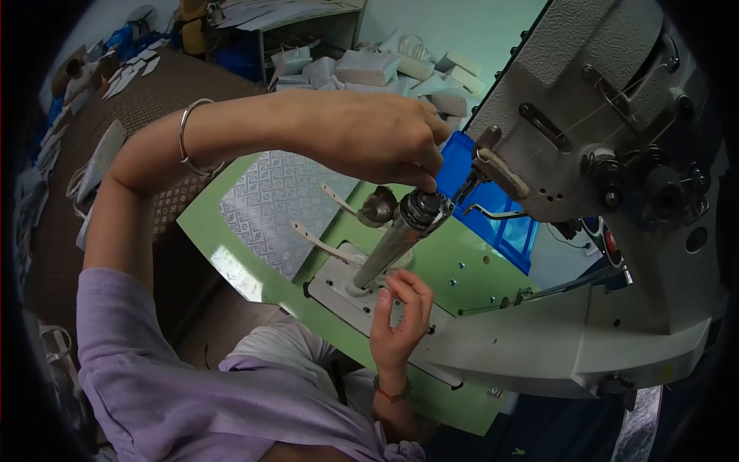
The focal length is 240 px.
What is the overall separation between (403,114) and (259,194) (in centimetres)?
49.4

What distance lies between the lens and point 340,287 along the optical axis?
579mm

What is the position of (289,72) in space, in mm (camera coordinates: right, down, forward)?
(-720, -1321, 1574)

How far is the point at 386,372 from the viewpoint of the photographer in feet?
0.89

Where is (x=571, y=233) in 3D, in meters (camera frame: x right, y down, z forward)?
(0.162, 0.002, 0.147)

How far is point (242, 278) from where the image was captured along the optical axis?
55.3 cm

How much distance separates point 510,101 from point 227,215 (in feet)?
1.97

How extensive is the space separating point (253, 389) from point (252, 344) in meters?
0.40

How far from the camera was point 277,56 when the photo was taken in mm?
1558

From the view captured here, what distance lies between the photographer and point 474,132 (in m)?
0.11

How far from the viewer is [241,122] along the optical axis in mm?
119

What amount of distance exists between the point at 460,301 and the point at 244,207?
666mm

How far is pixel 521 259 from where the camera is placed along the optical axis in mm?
777

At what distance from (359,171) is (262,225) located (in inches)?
17.47

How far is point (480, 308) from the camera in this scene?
674 mm

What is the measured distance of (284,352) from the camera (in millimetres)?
480

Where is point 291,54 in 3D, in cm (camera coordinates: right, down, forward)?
(-75.0, -156.9, 158.5)
